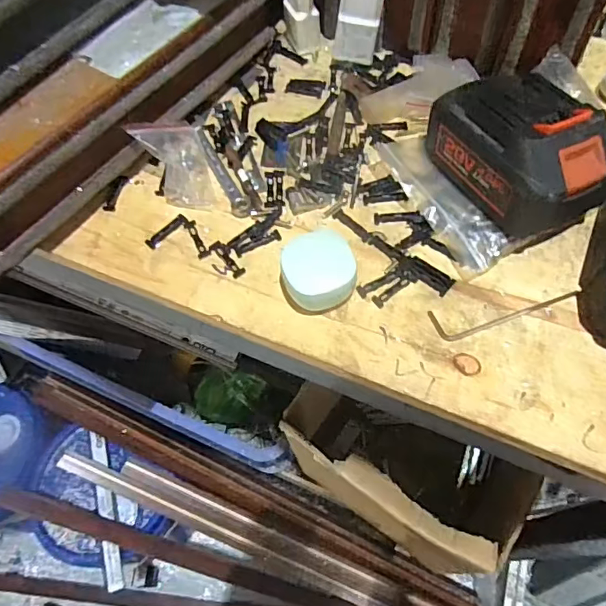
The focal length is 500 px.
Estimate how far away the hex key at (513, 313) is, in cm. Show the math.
Opposite edges: (428, 318), (577, 297)
Physical size: about 9.2 cm
Apparent size = sqrt((577 - 428)^2 + (318 - 297)^2) = 150 px
Distance from the camera = focal length * physical size / apparent size = 500 * 9.2 / 150 = 30.7 cm
